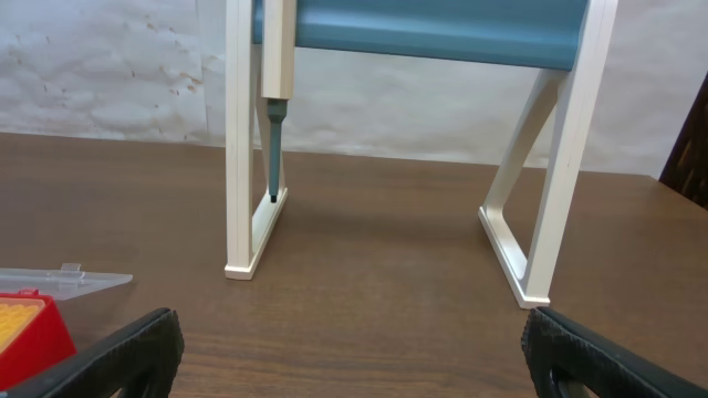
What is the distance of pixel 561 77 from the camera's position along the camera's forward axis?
302 millimetres

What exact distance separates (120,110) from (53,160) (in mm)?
126

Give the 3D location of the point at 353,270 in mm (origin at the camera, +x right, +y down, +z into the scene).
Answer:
(2, 72, 375)

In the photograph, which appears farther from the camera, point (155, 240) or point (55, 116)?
point (55, 116)

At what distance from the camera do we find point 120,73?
0.573 metres

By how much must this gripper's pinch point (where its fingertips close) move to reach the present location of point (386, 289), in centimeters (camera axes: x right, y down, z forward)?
(3.4, 5.2, 25.7)

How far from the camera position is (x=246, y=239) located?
1.158ft

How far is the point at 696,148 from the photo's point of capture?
2.107 ft

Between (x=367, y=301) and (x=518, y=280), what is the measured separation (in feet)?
0.494

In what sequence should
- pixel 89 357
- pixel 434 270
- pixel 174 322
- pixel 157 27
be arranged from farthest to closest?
pixel 157 27
pixel 434 270
pixel 174 322
pixel 89 357

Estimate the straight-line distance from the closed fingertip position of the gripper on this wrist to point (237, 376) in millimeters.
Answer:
209

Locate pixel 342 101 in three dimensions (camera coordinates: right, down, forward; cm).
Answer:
(-1.5, -16.5, 59.7)

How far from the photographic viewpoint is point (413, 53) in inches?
11.56

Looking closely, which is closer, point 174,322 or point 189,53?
point 174,322

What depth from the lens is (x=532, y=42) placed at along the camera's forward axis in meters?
0.285

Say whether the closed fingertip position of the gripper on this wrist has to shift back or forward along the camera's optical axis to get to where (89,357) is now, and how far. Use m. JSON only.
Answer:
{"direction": "back", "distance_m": 0.029}

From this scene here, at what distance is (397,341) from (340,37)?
255mm

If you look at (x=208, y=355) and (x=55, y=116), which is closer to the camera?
(x=208, y=355)

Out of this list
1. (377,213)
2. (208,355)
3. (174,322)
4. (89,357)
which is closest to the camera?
(89,357)

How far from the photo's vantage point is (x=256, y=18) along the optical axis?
298 mm

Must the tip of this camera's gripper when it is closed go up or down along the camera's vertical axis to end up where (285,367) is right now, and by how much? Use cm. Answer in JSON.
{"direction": "down", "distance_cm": 9.2}

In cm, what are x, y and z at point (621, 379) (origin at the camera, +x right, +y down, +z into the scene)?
(4.7, 3.1, 6.3)

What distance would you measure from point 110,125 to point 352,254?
50.0 centimetres

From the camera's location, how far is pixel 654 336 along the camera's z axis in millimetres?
325

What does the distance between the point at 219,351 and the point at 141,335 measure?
0.225m

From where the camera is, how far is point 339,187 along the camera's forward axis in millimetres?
529

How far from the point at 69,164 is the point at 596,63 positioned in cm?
66.1
